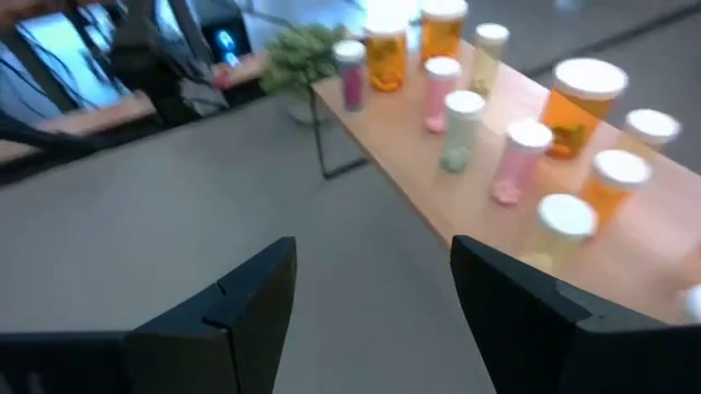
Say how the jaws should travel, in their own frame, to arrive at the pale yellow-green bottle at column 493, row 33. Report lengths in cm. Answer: right by 11.7 cm, up by 8.0 cm and forward by 24.5 cm
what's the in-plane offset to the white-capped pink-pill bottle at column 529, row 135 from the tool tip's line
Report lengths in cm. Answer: right by 10.2 cm and up by 1.4 cm
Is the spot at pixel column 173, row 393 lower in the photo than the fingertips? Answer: yes
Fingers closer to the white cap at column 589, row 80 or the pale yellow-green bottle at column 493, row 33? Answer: the white cap
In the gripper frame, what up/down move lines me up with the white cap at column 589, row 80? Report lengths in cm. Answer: up by 4.5 cm
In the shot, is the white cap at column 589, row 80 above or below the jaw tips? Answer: above
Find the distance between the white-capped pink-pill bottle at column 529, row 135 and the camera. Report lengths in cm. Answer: 22.0 cm
